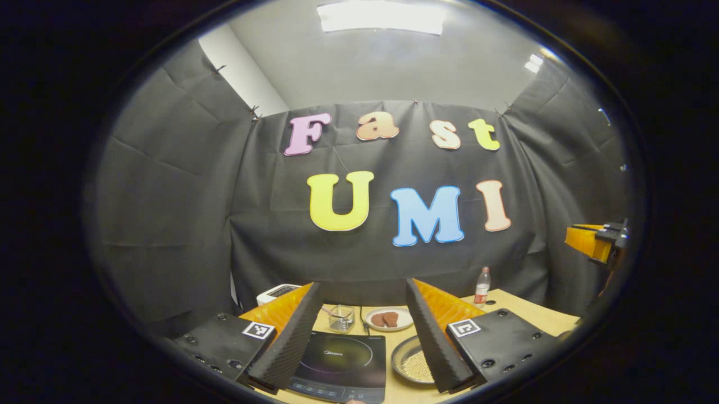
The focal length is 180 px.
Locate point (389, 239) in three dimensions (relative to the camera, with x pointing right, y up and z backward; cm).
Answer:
(14.9, -20.0, -86.8)

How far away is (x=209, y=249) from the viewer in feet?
2.248

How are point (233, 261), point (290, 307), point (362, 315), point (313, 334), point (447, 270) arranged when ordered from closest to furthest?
point (290, 307) < point (313, 334) < point (362, 315) < point (447, 270) < point (233, 261)

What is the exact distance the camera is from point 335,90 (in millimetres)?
2096

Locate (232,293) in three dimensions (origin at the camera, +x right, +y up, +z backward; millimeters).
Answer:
(-816, -648, -806)

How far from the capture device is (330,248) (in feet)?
2.896

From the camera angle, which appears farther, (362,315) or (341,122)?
(341,122)

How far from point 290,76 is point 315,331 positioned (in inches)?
115.12

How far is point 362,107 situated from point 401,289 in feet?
4.315

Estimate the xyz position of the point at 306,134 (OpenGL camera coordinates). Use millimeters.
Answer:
(-351, 522, -1069)

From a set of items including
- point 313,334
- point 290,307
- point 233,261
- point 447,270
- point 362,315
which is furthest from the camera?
point 233,261

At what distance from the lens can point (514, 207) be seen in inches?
31.93

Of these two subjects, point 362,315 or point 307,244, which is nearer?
point 362,315

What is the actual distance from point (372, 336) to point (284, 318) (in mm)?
537

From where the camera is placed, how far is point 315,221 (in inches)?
36.18

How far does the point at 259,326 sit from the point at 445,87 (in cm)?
284.4

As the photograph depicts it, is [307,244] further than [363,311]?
Yes

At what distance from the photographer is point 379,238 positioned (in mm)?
874

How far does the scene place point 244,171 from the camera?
1.000 metres

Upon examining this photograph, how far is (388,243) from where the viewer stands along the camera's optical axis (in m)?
0.864

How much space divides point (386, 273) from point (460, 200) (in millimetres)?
591

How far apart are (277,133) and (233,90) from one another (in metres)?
0.584

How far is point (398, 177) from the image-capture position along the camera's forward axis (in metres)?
0.946
